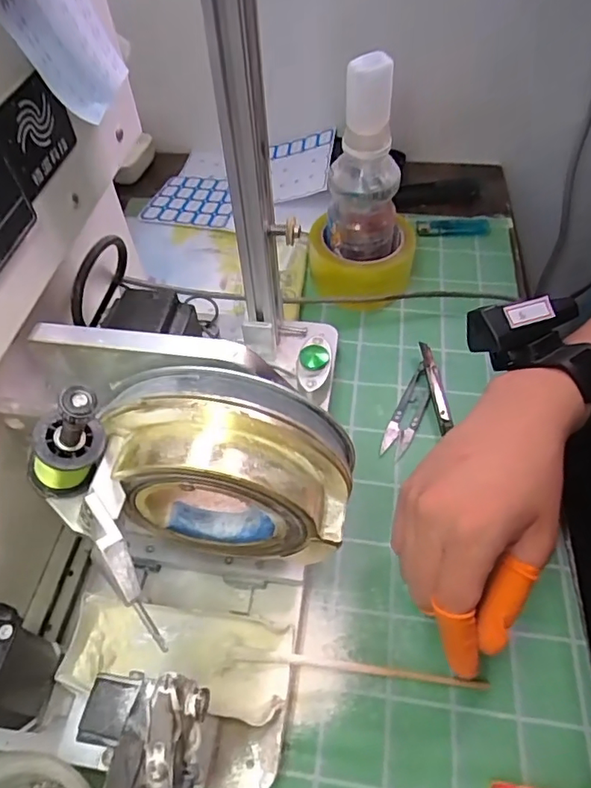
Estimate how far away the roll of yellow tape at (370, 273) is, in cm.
51.9
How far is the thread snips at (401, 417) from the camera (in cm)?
44.5
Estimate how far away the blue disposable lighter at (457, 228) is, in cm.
58.9
